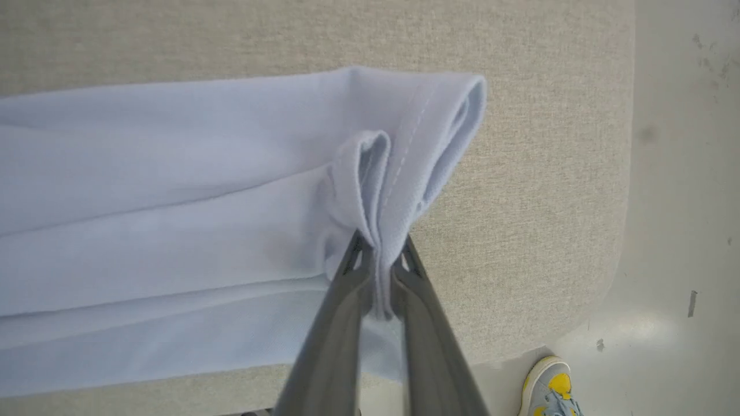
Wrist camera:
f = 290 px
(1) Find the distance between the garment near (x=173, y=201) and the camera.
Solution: approximately 4.7 inches
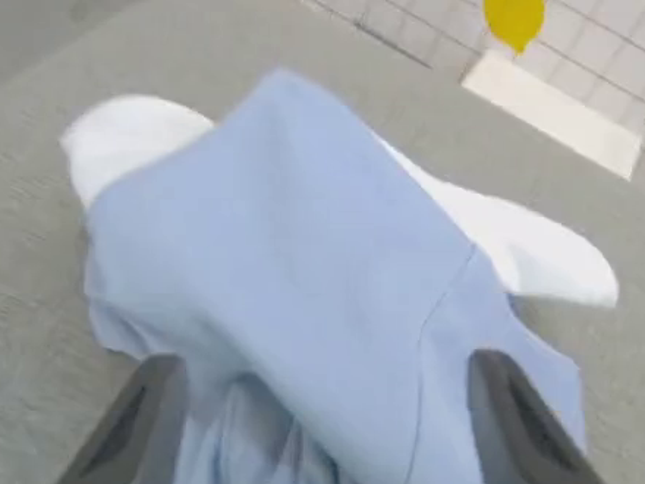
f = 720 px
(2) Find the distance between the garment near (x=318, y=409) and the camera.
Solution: approximately 5.6 inches
